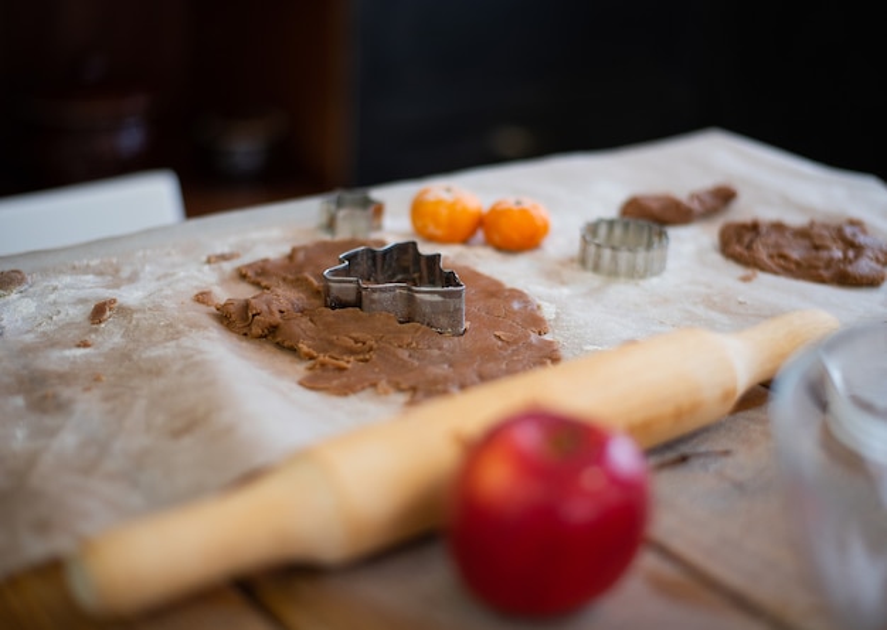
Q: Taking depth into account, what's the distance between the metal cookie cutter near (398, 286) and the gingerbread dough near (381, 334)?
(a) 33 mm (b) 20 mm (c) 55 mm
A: (a)
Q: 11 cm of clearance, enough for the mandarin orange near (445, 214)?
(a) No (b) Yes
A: (b)
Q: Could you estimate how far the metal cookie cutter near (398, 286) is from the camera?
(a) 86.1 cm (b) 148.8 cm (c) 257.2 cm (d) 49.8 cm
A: (a)
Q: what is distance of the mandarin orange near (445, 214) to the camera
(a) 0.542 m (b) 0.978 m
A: (b)
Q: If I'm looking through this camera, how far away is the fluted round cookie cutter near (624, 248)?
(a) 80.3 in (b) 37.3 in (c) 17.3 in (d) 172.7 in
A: (b)
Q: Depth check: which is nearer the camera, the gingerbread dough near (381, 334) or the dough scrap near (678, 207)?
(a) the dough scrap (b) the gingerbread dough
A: (b)
